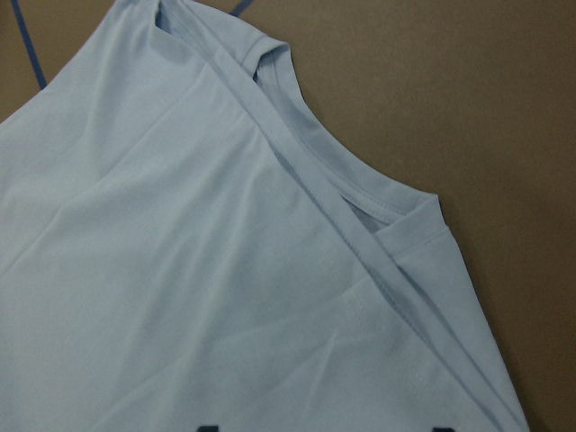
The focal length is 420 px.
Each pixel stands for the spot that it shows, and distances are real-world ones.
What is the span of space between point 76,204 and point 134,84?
0.383 feet

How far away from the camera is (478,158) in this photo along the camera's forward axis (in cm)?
22.2

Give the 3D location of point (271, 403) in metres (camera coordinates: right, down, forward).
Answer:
(-0.010, 0.108, 0.238)

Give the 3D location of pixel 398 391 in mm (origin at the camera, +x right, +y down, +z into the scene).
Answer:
(55, 89, 210)

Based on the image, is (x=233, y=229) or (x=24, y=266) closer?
(x=233, y=229)

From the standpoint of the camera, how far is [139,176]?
333 mm

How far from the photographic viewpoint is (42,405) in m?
0.318

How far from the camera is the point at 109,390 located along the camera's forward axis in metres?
0.293

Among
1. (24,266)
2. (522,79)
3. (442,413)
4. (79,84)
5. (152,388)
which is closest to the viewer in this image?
(442,413)

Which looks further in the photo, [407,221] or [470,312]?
[407,221]

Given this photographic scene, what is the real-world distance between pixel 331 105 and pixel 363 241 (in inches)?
3.70

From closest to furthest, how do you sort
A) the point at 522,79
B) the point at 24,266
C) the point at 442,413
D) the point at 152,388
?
the point at 442,413 < the point at 522,79 < the point at 152,388 < the point at 24,266

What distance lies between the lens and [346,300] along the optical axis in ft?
0.765

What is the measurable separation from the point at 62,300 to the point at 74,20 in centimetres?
30.2

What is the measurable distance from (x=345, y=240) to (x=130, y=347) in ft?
0.568

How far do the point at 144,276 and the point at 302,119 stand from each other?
0.161 meters

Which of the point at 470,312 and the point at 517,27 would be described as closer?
the point at 470,312

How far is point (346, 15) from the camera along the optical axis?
0.932ft

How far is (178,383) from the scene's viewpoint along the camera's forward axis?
26.8cm

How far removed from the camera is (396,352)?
215 mm

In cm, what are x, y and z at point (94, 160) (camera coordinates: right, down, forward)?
(-16.9, -4.7, 36.3)

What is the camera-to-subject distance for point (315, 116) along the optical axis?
27.5cm

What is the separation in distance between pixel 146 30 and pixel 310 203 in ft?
0.810
